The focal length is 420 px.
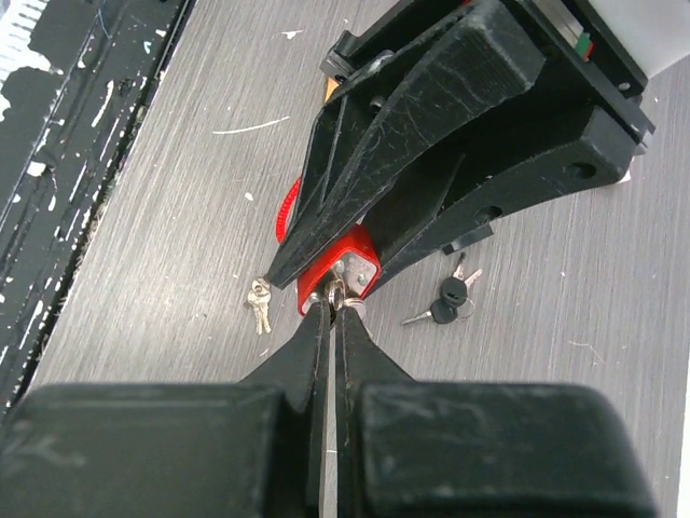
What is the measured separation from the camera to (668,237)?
0.566 meters

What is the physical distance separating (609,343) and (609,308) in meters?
0.044

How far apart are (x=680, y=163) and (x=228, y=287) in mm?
641

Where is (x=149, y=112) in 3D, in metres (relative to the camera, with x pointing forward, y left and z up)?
(0.404, 0.182, 0.145)

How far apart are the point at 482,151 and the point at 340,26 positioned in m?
0.409

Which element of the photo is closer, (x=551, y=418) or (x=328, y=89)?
(x=551, y=418)

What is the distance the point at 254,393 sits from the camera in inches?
1.52

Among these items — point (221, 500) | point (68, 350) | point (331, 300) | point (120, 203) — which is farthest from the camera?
point (120, 203)

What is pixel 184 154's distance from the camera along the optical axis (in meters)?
0.407

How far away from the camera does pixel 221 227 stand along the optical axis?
406 millimetres

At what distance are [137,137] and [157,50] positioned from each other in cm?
9.4

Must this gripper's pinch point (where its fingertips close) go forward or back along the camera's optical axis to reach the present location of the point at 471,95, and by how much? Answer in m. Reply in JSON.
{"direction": "back", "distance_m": 0.042}

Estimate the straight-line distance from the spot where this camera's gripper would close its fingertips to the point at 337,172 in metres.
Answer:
0.054

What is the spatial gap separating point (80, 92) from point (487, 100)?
1.353ft

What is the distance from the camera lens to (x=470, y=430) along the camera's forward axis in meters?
0.032

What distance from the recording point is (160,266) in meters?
0.385

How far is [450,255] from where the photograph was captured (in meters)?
0.469

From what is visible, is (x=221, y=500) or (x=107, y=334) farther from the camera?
(x=107, y=334)

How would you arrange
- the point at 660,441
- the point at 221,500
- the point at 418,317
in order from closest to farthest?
the point at 221,500
the point at 418,317
the point at 660,441

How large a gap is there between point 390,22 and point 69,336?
1.174 feet

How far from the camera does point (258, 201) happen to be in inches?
16.53

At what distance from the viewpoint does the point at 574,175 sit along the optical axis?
0.399 feet

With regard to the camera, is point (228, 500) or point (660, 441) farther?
point (660, 441)

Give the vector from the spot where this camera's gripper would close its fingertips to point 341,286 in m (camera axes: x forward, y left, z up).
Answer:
(0.004, -0.003, 0.010)

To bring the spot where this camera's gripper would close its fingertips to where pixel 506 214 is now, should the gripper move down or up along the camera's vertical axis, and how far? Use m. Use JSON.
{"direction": "up", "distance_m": 0.035}

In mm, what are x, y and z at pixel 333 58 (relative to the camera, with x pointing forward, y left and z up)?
(167, 2, 81)

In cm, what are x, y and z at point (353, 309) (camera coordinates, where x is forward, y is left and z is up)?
(13.7, -0.4, -1.5)
